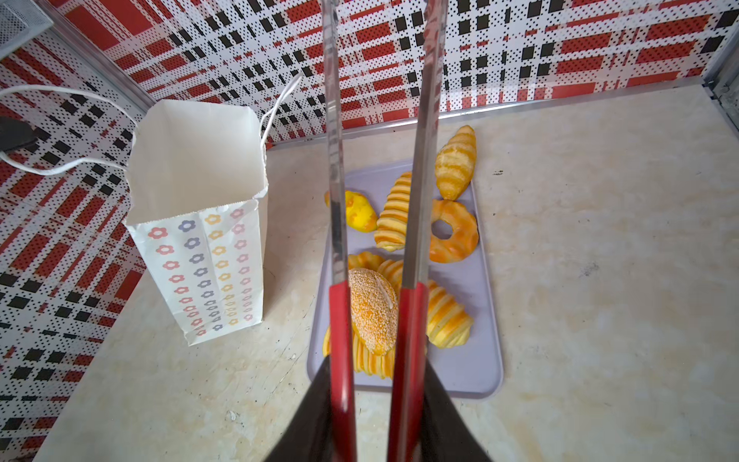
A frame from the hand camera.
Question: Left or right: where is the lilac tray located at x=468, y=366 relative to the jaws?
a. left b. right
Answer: b

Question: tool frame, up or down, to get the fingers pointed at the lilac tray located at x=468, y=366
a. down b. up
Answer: a

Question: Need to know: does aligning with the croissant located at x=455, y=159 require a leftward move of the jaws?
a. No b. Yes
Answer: a

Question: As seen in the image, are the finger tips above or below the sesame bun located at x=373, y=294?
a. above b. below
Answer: b

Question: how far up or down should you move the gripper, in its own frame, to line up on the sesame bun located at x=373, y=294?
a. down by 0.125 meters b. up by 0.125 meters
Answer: a

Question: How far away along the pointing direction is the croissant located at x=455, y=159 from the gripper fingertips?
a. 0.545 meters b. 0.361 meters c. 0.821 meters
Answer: b

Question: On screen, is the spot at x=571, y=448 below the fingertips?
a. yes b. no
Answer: a

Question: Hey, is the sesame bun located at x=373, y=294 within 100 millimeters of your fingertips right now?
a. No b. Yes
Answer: a

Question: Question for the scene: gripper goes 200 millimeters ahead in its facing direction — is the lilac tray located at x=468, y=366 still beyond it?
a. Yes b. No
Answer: b

